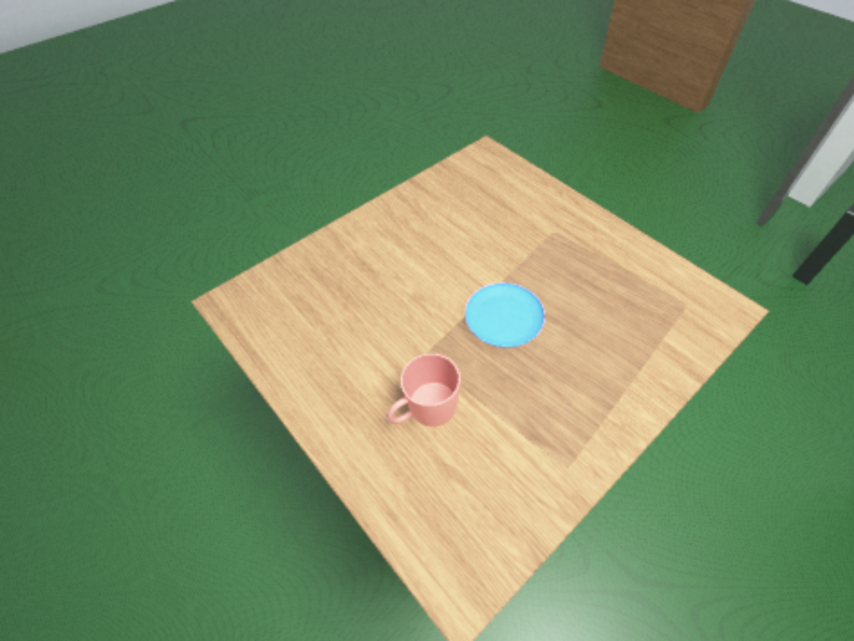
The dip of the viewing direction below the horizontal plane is 54 degrees.
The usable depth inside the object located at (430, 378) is 9 cm.
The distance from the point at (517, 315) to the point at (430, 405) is 30 cm.
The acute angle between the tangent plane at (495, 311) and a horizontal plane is 0 degrees.
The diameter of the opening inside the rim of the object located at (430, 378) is 9 cm.
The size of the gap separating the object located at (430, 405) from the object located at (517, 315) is 11 cm.
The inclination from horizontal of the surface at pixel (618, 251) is 0 degrees.
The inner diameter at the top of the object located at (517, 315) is 15 cm.
